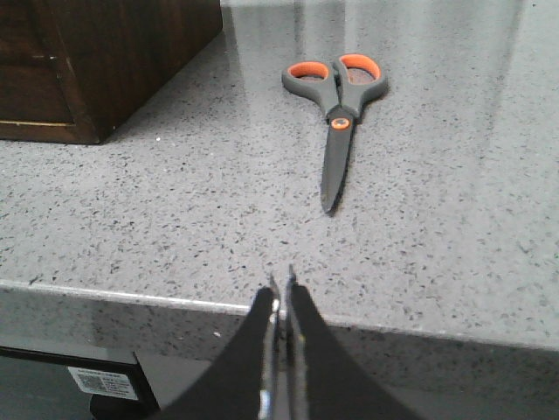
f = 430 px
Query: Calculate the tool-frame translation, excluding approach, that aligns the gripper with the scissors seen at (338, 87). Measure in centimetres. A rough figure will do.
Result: Right: 5 cm; up: 4 cm.
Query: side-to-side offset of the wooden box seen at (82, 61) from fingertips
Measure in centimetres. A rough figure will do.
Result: Left: 12 cm.
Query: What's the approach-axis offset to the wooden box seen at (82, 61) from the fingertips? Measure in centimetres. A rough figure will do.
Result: About 18 cm.
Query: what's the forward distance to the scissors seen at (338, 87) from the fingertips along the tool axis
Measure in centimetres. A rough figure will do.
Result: About 24 cm.
